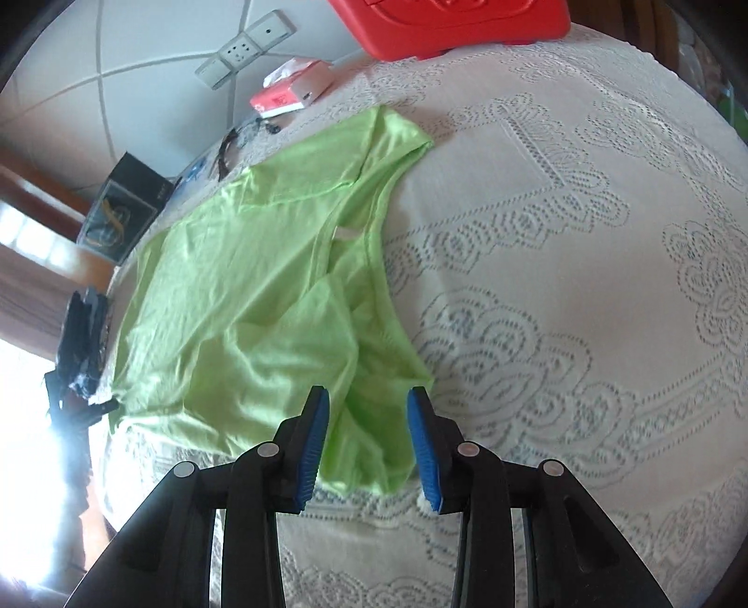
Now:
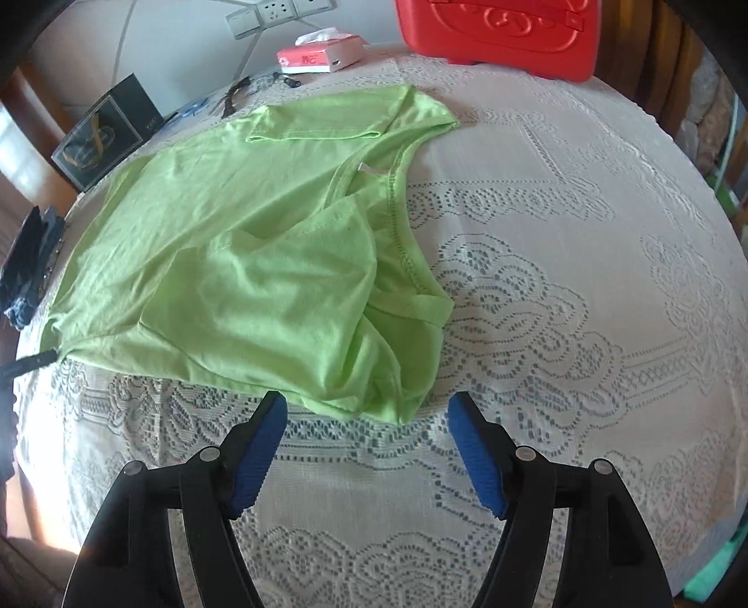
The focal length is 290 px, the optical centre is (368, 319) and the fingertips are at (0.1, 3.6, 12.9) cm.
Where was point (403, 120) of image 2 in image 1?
[375, 156]
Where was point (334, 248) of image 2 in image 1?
[317, 339]
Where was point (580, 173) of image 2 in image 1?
[580, 163]
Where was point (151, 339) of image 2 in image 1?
[195, 422]
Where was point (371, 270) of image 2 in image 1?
[352, 357]
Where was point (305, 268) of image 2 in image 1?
[297, 361]
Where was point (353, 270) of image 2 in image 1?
[336, 359]
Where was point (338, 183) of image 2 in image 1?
[319, 256]
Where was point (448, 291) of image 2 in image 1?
[429, 364]
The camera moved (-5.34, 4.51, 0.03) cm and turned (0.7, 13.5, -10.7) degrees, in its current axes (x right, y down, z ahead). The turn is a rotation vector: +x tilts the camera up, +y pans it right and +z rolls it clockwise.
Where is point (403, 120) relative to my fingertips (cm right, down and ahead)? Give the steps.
Same point in image 1: (375, 156)
Lens distortion: large, but it mostly cancels out here
Corrected for the turn = (375, 156) rotated by (-0.7, -13.5, 10.7) degrees = (337, 157)
Shift in x = 337 - 403 = -66 px
Pixels from centre = 337 - 368 = -31 px
Depth = (focal length * move right - pixels from centre * move ahead) / shift = (290 * (-5.34) - (-31) * 0.03) / (-66) = (-1548.6 - (-0.93)) / (-66) = -1547.67 / (-66) = 23.4 cm
Right of the camera ~ 3.4 cm
Down from the camera ~ -19.4 cm
From the fingertips = (right, down, depth) - fingertips = (3.4, -19.4, 23.4) - (0.1, 3.6, 12.9) = (3.3, -23.0, 10.5) cm
Is that point where the fingertips would close? no
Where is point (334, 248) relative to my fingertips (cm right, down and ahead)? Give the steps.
Same point in image 1: (317, 339)
Lens distortion: small
Corrected for the turn = (317, 339) rotated by (-0.7, -13.5, 10.7) degrees = (239, 327)
Shift in x = 239 - 334 = -95 px
Pixels from centre = 239 - 368 = -129 px
Depth = (focal length * move right - pixels from centre * move ahead) / shift = (290 * (-5.34) - (-129) * 0.03) / (-95) = (-1548.6 - (-3.87)) / (-95) = -1544.73 / (-95) = 16.3 cm
Right of the camera = (x - centre x) * depth / focal length = (334 - 368) * 16.3 / 290 = -1.9 cm
Down from the camera = (y - centre y) * depth / focal length = (248 - 319) * 16.3 / 290 = -4.0 cm
From the fingertips = (right, down, depth) - fingertips = (-1.9, -4.0, 16.3) - (0.1, 3.6, 12.9) = (-2.0, -7.6, 3.4) cm
Is that point where the fingertips would close? no
